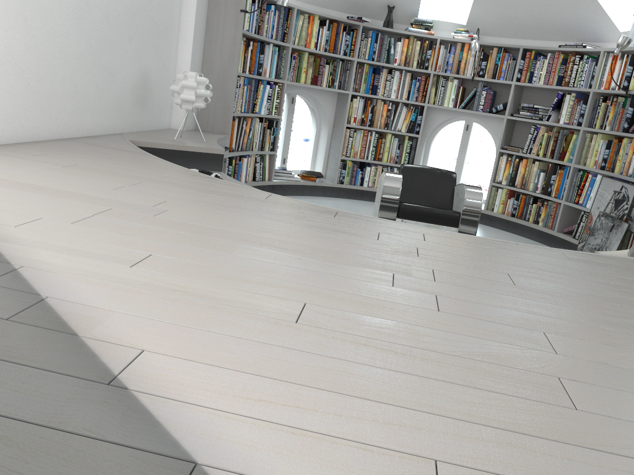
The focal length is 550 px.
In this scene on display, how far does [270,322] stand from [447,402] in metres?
0.42

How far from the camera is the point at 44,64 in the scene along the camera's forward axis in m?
3.11

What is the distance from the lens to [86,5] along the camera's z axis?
3.40m

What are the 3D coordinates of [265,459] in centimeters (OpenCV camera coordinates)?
(-7, 34, 78)

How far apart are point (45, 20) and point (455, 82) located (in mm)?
4686

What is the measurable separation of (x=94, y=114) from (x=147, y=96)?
2.54 feet

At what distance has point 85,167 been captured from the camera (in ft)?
8.66

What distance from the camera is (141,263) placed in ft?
4.85

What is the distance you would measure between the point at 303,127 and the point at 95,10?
76.9 ft

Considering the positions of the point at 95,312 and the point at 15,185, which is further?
the point at 15,185

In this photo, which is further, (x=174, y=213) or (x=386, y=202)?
(x=386, y=202)

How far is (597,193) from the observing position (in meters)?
5.24

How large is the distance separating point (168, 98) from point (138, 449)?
14.5 feet

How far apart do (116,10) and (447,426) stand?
369cm

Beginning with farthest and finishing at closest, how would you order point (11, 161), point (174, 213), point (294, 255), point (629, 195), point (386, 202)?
1. point (629, 195)
2. point (386, 202)
3. point (11, 161)
4. point (174, 213)
5. point (294, 255)

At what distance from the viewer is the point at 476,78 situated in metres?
6.35

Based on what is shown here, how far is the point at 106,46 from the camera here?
370cm

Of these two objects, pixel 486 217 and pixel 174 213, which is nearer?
pixel 174 213

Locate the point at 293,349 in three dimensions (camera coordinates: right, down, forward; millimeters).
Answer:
(-49, 264, 1122)

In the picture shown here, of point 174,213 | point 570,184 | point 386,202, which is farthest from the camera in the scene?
point 570,184

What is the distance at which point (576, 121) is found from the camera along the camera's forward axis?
5.68m

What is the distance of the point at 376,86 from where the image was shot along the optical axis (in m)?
6.57

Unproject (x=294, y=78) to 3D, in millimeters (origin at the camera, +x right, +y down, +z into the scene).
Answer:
(-250, -1573, 6064)
